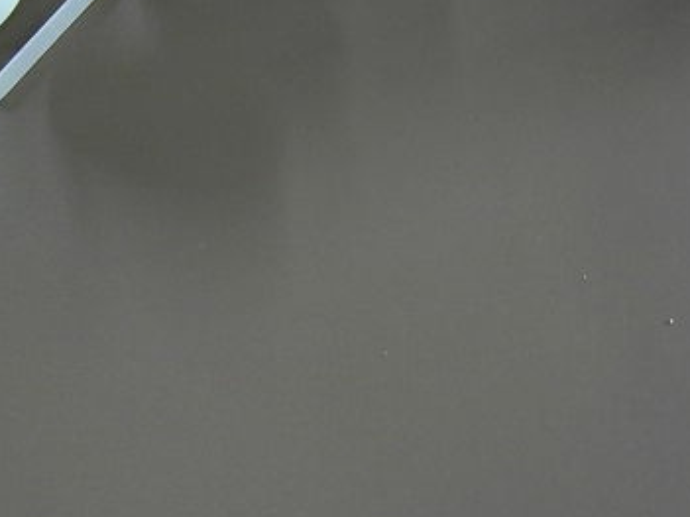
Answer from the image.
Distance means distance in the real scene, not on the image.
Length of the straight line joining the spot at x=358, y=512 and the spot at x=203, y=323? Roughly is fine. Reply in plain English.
In the real scene, the spot at x=358, y=512 and the spot at x=203, y=323 are separated by 0.11m, point to point.
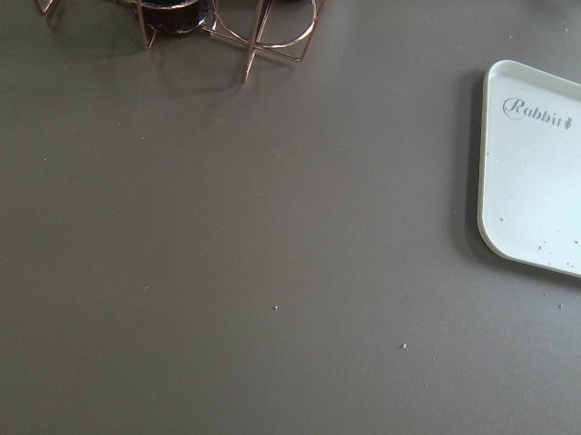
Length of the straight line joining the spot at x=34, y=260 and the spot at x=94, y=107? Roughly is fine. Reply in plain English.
In the real scene, the spot at x=34, y=260 and the spot at x=94, y=107 are separated by 0.13m, point to point.
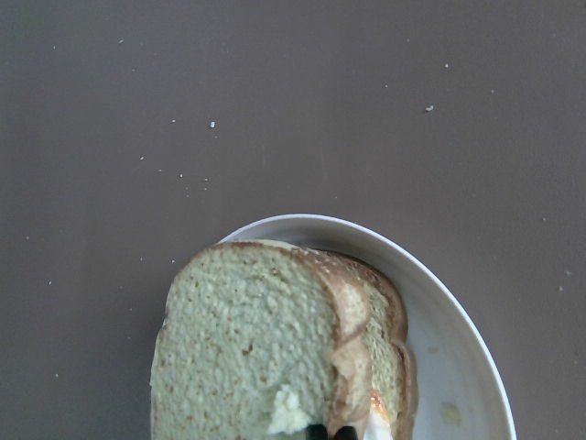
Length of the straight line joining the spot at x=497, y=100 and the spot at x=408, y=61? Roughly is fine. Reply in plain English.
In the real scene, the spot at x=497, y=100 and the spot at x=408, y=61 are separated by 0.05m, point to point.
